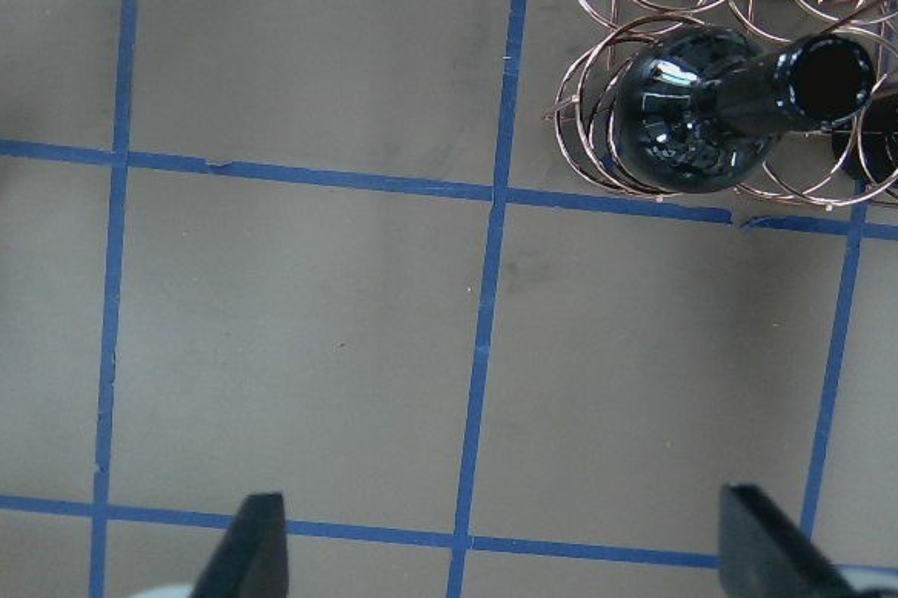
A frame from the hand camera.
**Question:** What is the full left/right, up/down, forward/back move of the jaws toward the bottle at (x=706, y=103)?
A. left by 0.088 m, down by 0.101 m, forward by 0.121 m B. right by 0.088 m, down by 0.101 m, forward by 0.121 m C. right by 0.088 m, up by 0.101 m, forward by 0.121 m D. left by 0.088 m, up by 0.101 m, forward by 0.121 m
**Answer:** C

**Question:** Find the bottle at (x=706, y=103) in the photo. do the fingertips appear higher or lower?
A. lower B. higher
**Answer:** A

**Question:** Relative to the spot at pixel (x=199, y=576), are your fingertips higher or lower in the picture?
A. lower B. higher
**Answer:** B

